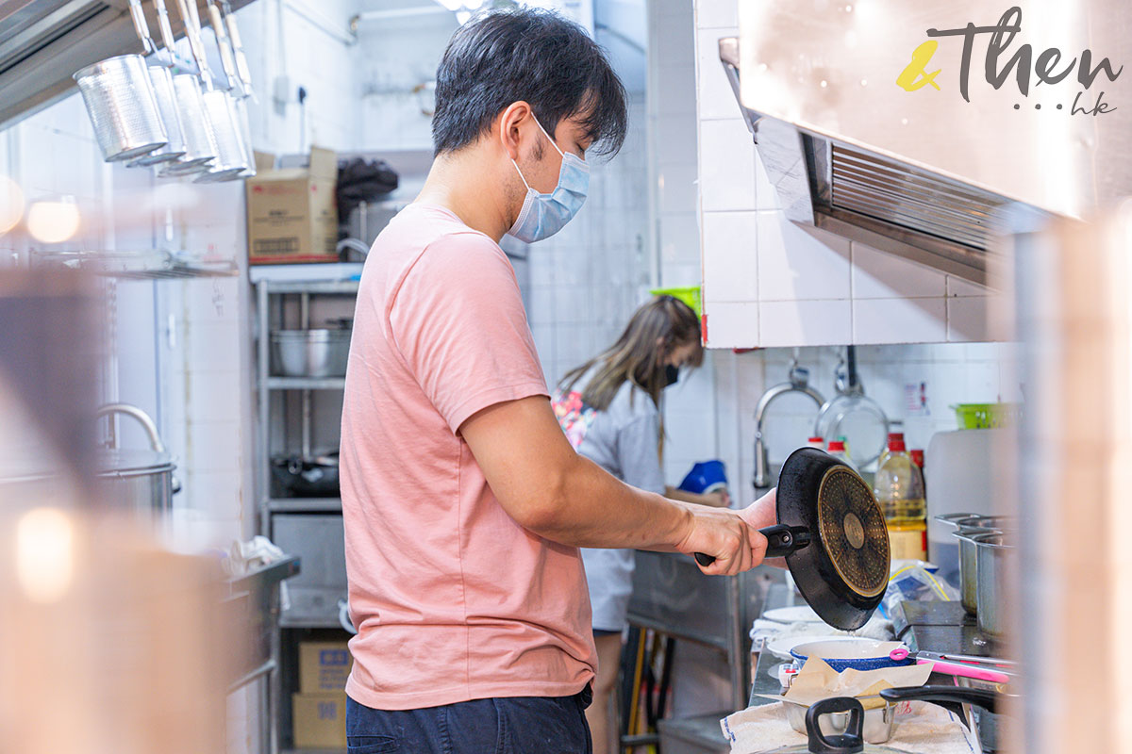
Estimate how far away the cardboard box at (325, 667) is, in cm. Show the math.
Endpoints: (298, 666), (351, 666)
Real size: about 20.4 cm
Size in pixels = 351 - 298 = 53 px
Focal length: about 1050 px
Distance from the camera = focal length * real size / size in pixels = 1050 * 20.4 / 53 = 404.2 cm
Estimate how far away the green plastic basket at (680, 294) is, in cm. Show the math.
Endpoints: (649, 290), (701, 314)
Real size: about 19.8 cm
Size in pixels = sqrt((701 - 649)^2 + (314 - 290)^2) = 57 px
Distance from the camera = focal length * real size / size in pixels = 1050 * 19.8 / 57 = 364.7 cm
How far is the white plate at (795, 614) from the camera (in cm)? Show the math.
Endpoints: (761, 617), (815, 613)
Real size: about 10.6 cm
Size in pixels = sqrt((815 - 761)^2 + (617 - 613)^2) = 54 px
Distance from the camera = focal length * real size / size in pixels = 1050 * 10.6 / 54 = 206.1 cm
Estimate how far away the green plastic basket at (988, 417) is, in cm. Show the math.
Endpoints: (956, 416), (1017, 415)
Real size: about 15.1 cm
Size in pixels = sqrt((1017 - 956)^2 + (416 - 415)^2) = 61 px
Distance from the camera = focal length * real size / size in pixels = 1050 * 15.1 / 61 = 259.9 cm
